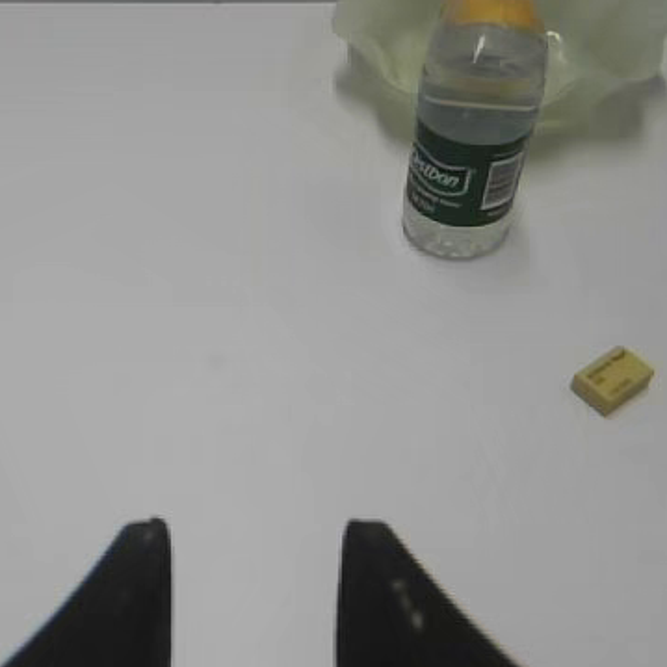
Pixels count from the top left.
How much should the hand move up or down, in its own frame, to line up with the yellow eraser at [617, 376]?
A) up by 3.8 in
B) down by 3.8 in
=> B)
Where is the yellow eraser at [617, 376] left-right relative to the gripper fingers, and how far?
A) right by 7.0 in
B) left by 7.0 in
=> A)
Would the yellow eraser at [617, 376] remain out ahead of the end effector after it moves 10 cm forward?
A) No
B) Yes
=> B)
